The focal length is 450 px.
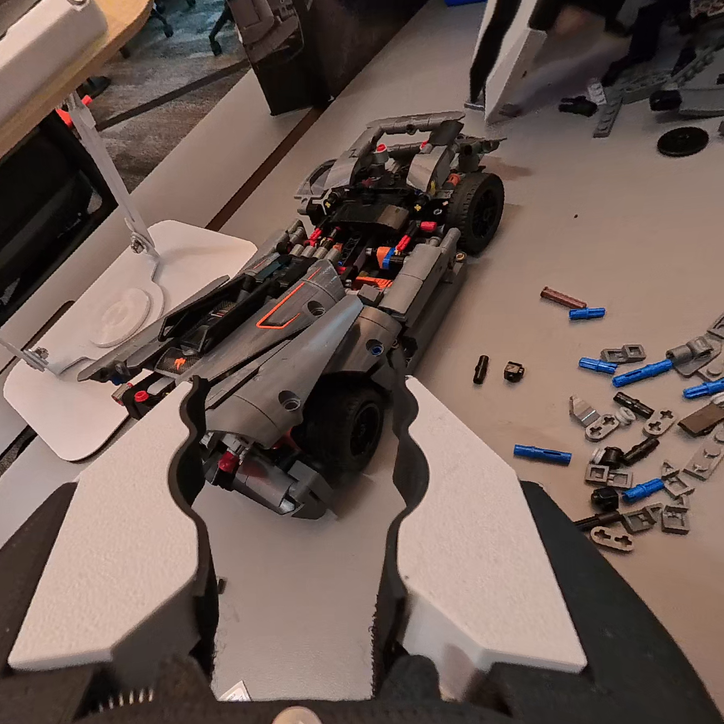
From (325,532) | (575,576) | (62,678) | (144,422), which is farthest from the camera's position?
(325,532)

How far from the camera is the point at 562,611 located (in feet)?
0.218

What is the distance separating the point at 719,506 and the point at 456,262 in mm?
174

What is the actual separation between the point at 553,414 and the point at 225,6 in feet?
13.052

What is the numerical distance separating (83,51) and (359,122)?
9.51 inches

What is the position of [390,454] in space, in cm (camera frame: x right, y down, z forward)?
(1.4, 5.1, 24.0)

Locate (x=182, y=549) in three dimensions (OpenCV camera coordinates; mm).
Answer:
(-30, 32, 69)

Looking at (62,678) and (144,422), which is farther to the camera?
(144,422)

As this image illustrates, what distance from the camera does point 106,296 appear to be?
15.55 inches

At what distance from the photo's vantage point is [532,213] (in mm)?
319

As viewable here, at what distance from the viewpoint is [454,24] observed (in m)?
0.498

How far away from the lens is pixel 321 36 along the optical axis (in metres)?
0.450

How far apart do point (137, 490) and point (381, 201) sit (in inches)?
10.11

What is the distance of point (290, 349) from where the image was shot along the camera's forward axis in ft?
0.621

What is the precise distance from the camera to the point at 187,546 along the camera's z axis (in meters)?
0.069

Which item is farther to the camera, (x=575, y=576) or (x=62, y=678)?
(x=575, y=576)

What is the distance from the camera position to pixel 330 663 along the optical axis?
0.184 m
